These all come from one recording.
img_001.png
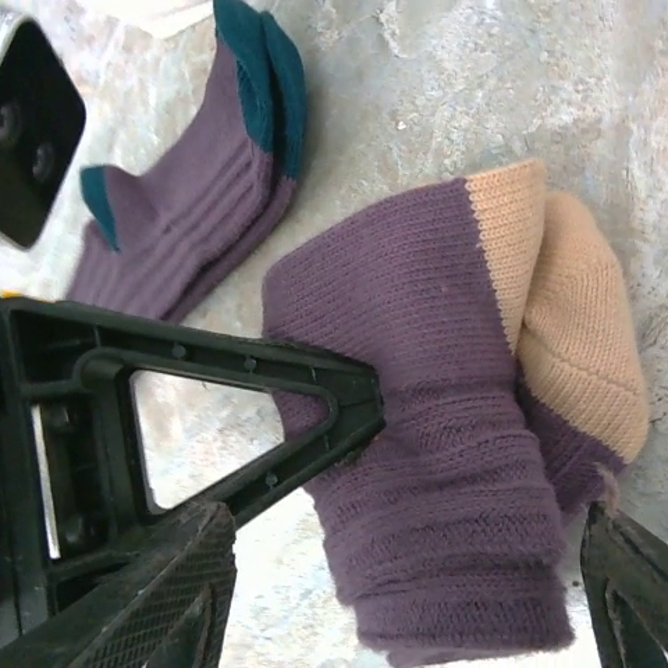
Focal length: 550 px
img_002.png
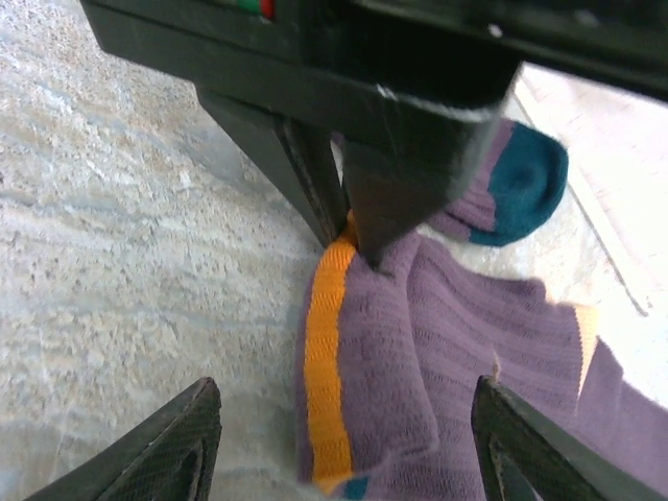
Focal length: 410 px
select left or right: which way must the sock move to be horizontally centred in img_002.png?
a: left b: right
a
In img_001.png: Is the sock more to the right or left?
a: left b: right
b
